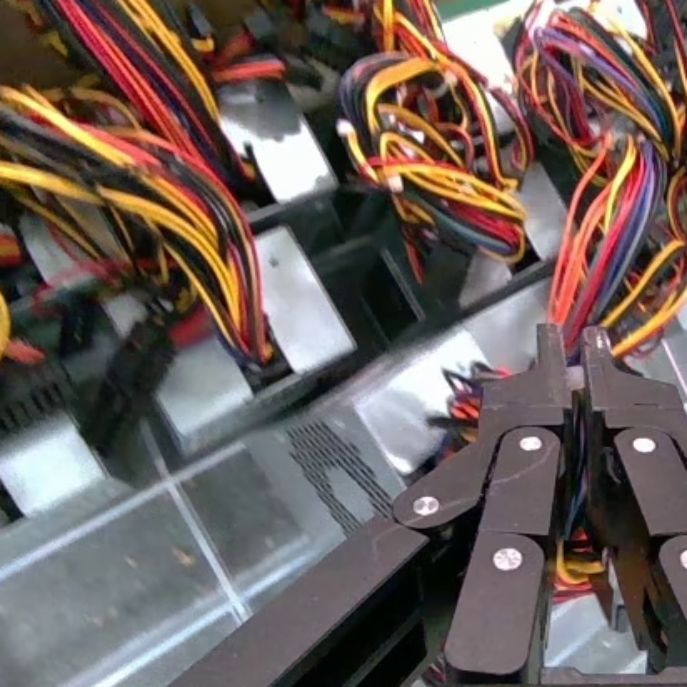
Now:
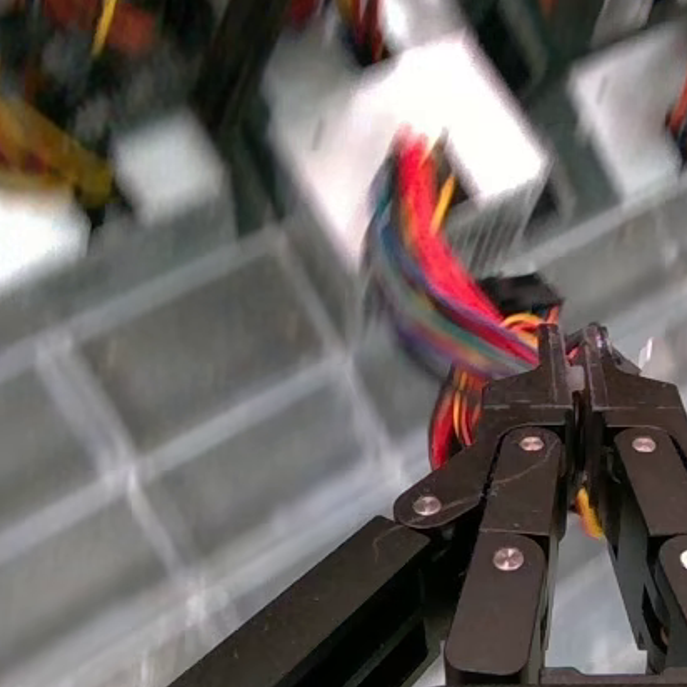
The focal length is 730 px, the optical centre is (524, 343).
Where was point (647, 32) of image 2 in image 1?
[510, 296]
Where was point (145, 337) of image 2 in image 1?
[32, 588]
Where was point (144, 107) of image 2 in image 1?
[26, 416]
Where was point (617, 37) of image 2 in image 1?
[484, 303]
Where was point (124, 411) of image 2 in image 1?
[3, 666]
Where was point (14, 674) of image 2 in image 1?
out of view
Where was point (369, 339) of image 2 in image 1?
[263, 568]
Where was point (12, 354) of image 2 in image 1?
out of view
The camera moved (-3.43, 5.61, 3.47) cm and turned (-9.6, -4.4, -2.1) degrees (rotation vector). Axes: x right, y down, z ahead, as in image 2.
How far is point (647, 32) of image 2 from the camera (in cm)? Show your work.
Match in image 1: (510, 296)
Lens distortion: small
Without the rotation = (510, 296) rotated by (9.6, 4.4, 2.1) degrees = (571, 171)
Parallax in y = 171 - 32 = 139 px
Pixels from centre = 171 - 343 = -172 px
Depth = (focal length * move down - pixels from centre * move ahead) / parallax = (730 * 5.61 - (-172) * 3.47) / 139 = (4095.3 - (-596.84)) / 139 = 4692.14 / 139 = 33.8 cm
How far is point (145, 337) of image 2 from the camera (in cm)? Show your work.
Match in image 1: (32, 588)
Lens distortion: small
Without the rotation = (32, 588) rotated by (9.6, 4.4, 2.1) degrees = (120, 435)
Parallax in y = 435 - 337 = 98 px
Pixels from centre = 435 - 343 = 92 px
Depth = (focal length * move down - pixels from centre * move ahead) / parallax = (730 * 5.61 - 92 * 3.47) / 98 = (4095.3 - 319.24) / 98 = 3776.06 / 98 = 38.5 cm
